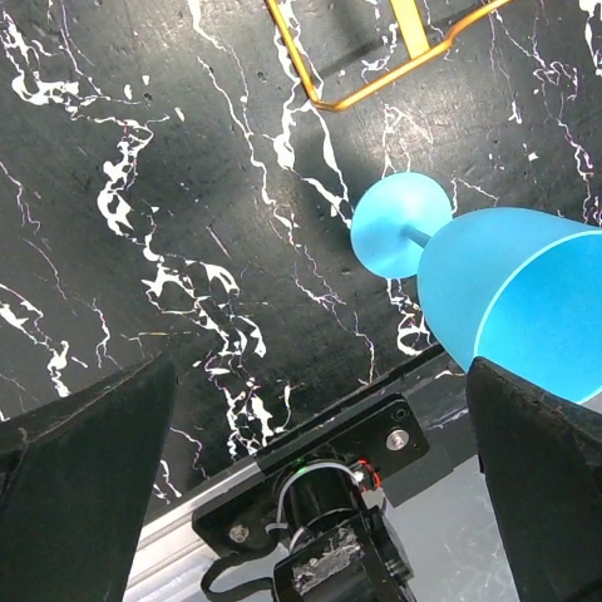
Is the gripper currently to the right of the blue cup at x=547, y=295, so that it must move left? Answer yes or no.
No

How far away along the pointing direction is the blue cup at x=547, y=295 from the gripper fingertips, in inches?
3.0

